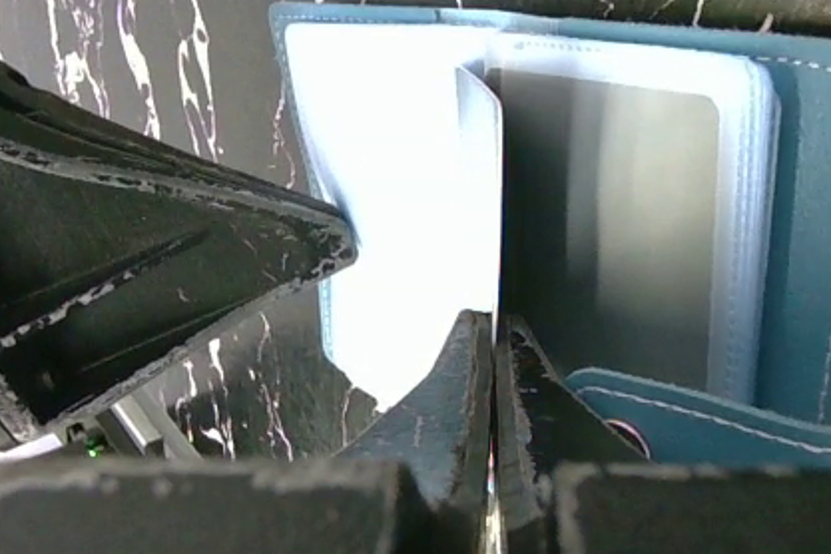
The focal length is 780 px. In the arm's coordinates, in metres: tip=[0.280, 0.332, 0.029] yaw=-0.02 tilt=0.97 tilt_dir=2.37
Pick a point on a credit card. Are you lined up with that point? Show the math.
Credit card: at (618, 212)
Where the gripper would land if lowered vertically: (562, 312)
Gap right in the picture: about 0.022 m
Gap up in the picture: about 0.026 m
Picture right, in the arm's axes = (cos(yaw), sin(yaw)) = (cos(-0.02), sin(-0.02)) = (1.000, -0.020)
Picture up, in the arm's axes = (-sin(yaw), cos(yaw)) = (0.020, 1.000)
Move = gap right * picture right + gap up * picture up = 0.022 * (1.000, -0.020) + 0.026 * (0.020, 1.000) = (0.023, 0.026) m
Goal = tip + move = (0.280, 0.332) + (0.023, 0.026) = (0.303, 0.358) m
Distance to move = sqrt(0.023^2 + 0.026^2) = 0.035 m
Lined up (within 0.02 m)? 0.035 >= 0.02, so no
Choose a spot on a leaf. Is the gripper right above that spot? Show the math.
Leaf: at (477, 148)
Where the gripper would land if lowered vertically: (562, 312)
Gap right in the picture: about -0.012 m
Gap up in the picture: about 0.034 m
Picture right, in the arm's axes = (cos(yaw), sin(yaw)) = (cos(-0.02), sin(-0.02)) = (1.000, -0.020)
Picture up, in the arm's axes = (-sin(yaw), cos(yaw)) = (0.020, 1.000)
Move = gap right * picture right + gap up * picture up = -0.012 * (1.000, -0.020) + 0.034 * (0.020, 1.000) = (-0.011, 0.034) m
Goal = tip + move = (0.280, 0.332) + (-0.011, 0.034) = (0.269, 0.366) m
Distance to move = sqrt((-0.011)^2 + 0.034^2) = 0.036 m
Lined up (within 0.02 m)? 0.036 >= 0.02, so no
